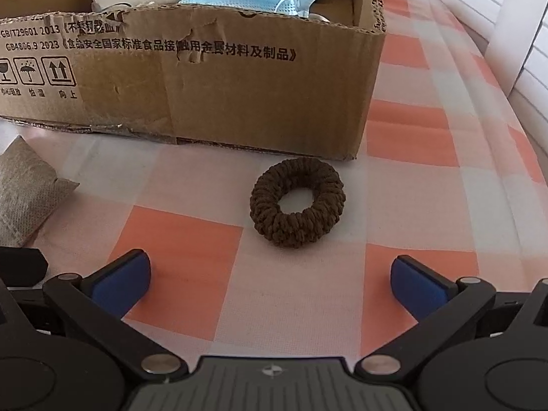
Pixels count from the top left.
> Is a finger opening of 9 centimeters wide enough for the brown knitted scrunchie at 285,229?
A. No B. Yes
B
> Which is it in the photo: is the brown knitted scrunchie at 285,229 up or down from the cardboard box at 227,76?
A. up B. down
B
